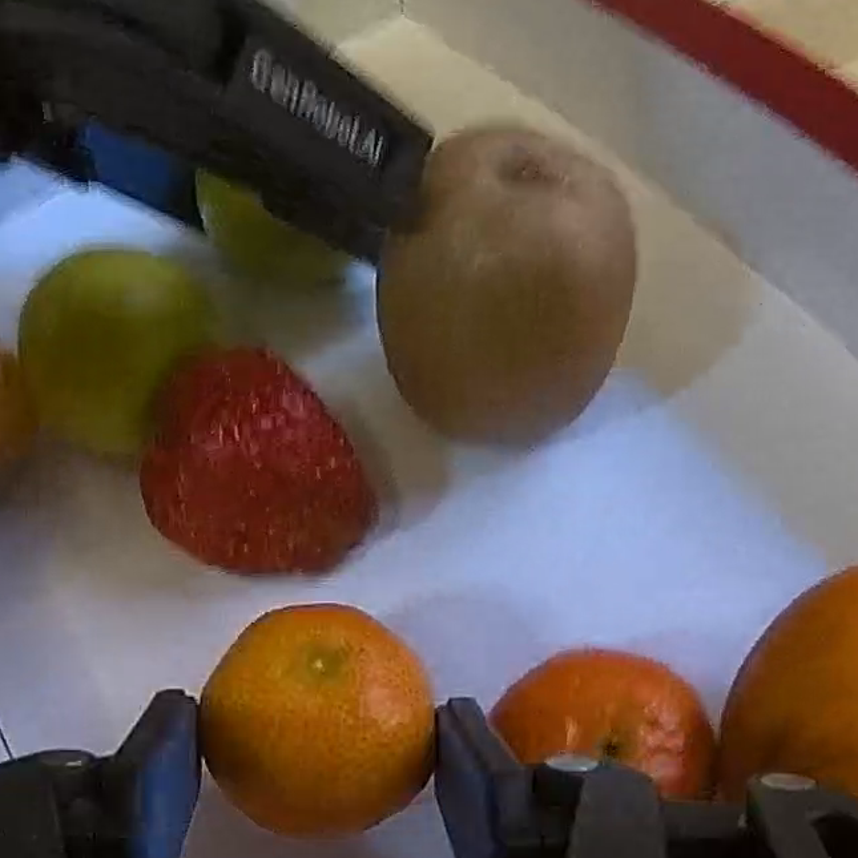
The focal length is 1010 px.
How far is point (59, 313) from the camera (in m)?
0.203
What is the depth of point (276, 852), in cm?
17.3
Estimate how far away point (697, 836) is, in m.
0.083
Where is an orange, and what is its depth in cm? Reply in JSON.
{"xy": [318, 711], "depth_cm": 11.9}
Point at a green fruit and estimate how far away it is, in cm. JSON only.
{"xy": [112, 321], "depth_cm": 20.1}
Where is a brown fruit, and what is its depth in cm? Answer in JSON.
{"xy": [503, 297], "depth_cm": 16.7}
